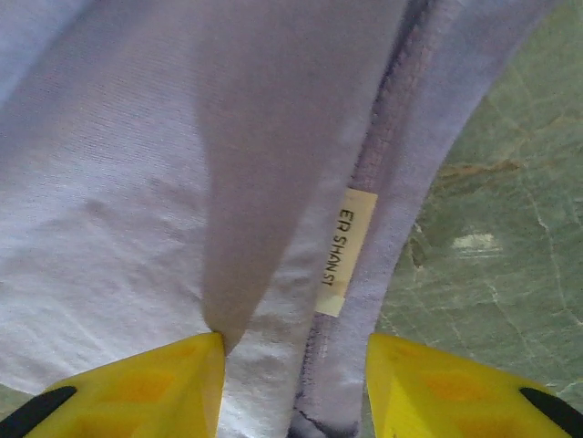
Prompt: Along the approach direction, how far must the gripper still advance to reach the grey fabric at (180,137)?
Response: Approximately 2.9cm

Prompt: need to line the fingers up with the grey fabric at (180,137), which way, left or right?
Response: Left

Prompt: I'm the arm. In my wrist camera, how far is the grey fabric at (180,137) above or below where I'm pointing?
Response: Up 4.9cm

